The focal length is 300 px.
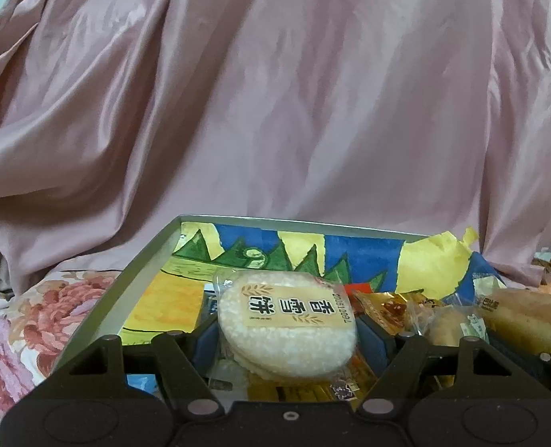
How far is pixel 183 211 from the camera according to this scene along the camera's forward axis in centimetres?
43.0

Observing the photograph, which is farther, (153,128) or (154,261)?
(153,128)

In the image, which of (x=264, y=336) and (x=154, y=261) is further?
(x=154, y=261)

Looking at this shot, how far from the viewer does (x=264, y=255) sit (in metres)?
0.330

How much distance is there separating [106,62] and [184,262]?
255 mm

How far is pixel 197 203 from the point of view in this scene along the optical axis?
0.434 m

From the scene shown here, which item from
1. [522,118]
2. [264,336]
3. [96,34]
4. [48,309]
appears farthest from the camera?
[522,118]

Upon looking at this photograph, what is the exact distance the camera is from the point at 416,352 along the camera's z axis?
3.12 inches

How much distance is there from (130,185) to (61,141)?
0.114m

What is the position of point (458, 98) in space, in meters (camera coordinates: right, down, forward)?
(0.278, -0.202, 0.372)

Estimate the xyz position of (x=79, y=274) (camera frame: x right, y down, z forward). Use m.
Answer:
(-0.219, 0.052, 0.278)

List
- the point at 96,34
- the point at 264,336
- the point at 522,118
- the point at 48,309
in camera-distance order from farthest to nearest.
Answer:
the point at 522,118
the point at 96,34
the point at 48,309
the point at 264,336

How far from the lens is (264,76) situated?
402 millimetres

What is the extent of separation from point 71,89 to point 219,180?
9.84 inches

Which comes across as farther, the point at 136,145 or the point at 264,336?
the point at 136,145

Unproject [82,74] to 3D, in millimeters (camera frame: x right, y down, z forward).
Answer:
(-214, -169, 250)

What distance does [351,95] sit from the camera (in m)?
0.364

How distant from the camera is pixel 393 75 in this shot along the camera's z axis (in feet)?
1.125

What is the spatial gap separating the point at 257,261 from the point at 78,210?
244mm

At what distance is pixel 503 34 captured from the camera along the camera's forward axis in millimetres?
359

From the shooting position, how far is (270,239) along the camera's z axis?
343 mm

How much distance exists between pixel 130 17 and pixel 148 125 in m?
0.171

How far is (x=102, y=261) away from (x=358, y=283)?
11.85 inches
